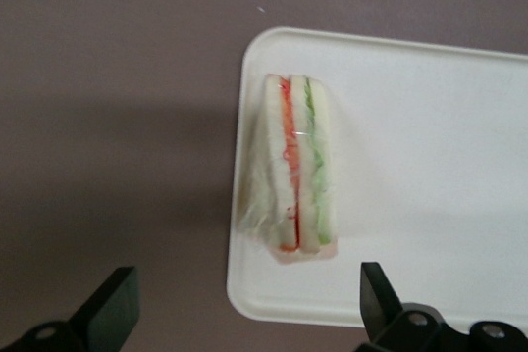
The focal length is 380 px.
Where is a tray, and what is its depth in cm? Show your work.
Position in the image: (474, 155)
Opposite edges: (420, 302), (439, 46)
Apparent size = √((439 - 420)² + (302 - 46)²) = 257 px
Real size ≈ 24.1 cm
Depth = focal length · real size / apparent size = 380 · 24.1 / 257 = 35.6 cm
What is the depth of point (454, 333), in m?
0.108
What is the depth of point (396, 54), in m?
0.324
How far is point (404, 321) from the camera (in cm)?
10.5
